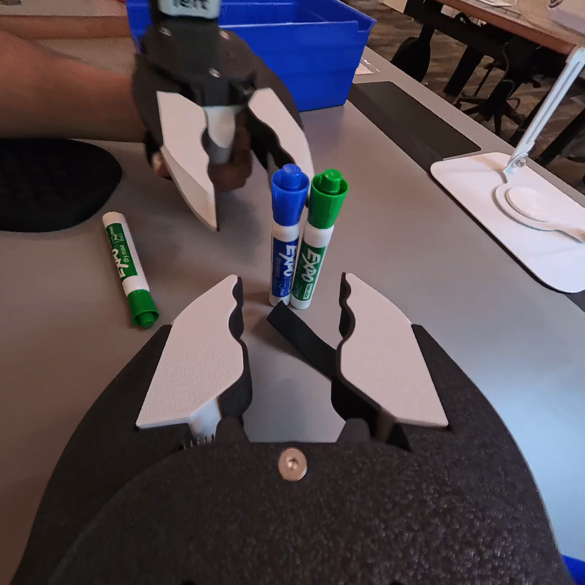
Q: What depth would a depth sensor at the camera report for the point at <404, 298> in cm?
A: 22.9
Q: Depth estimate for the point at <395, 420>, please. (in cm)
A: 6.1
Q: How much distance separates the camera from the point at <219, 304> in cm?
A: 10.2
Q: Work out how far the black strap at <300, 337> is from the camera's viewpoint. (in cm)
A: 19.4
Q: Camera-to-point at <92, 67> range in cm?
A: 22.4
